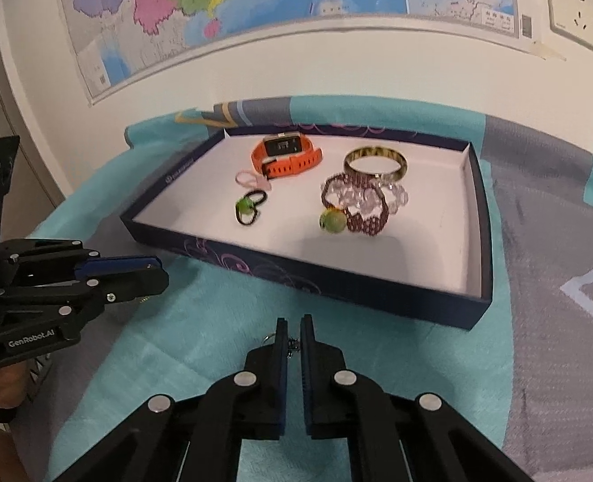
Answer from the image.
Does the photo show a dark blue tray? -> Yep.
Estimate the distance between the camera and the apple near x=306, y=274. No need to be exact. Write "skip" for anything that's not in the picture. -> skip
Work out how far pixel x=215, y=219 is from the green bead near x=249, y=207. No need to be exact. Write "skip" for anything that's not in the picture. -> 4 cm.
